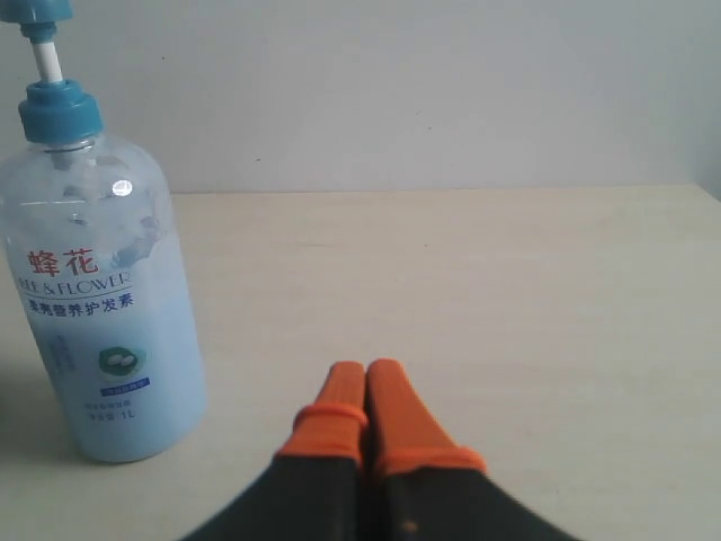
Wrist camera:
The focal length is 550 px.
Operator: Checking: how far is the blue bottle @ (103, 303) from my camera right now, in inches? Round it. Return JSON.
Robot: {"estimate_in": 12}
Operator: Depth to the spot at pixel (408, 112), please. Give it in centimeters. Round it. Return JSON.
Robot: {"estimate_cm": 66}
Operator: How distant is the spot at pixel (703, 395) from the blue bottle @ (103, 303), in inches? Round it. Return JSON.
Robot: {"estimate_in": 16}
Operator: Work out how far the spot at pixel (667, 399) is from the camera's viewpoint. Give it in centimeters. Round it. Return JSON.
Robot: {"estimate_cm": 39}
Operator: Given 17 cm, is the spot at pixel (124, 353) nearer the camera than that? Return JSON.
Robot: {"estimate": false}
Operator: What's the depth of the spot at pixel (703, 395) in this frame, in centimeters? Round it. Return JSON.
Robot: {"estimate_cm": 40}
